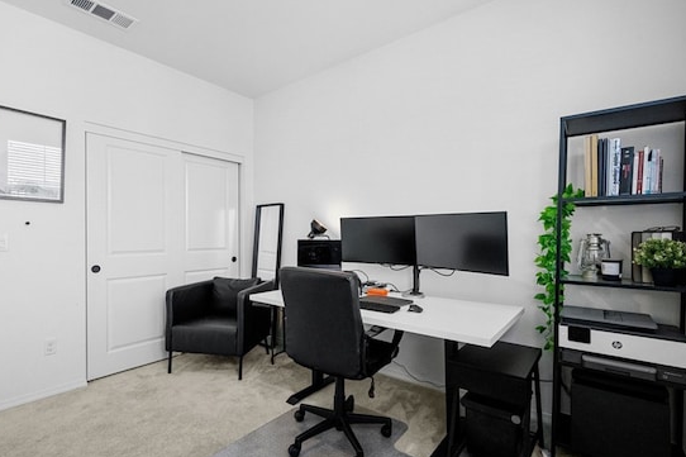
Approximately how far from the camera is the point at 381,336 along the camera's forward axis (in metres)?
3.07

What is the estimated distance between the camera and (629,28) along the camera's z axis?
6.85 ft

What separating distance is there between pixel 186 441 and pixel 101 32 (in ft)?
10.0

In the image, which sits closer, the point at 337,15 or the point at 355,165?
the point at 337,15

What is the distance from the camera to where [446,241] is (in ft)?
7.87

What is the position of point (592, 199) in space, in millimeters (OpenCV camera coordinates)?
(1253, -144, 1852)

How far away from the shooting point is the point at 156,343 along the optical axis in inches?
127

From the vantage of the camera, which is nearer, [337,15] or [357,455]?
[357,455]

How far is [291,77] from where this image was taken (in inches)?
144

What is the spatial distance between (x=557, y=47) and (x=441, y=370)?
91.2 inches

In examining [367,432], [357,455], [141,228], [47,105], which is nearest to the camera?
[357,455]

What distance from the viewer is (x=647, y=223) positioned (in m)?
2.00

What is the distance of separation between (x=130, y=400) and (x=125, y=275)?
108cm

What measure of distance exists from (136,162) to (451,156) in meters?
2.70

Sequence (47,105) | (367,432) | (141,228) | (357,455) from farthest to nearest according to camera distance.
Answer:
(141,228)
(47,105)
(367,432)
(357,455)

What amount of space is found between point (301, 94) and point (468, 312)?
2684 mm

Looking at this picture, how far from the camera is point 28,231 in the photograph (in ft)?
8.16

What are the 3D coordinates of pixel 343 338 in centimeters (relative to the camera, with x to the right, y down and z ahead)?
(0, 55, 177)

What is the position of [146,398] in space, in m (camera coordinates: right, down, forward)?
(-1.44, 1.24, 2.52)

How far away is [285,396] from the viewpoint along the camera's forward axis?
2.55 m

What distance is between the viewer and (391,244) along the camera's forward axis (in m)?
2.72

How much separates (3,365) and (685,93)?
14.6 feet

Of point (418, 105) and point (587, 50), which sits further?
point (418, 105)
